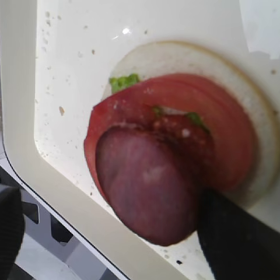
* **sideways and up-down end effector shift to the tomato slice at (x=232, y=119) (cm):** right: 4.7; up: 3.8
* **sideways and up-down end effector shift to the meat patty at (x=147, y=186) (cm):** right: 1.5; up: 1.0
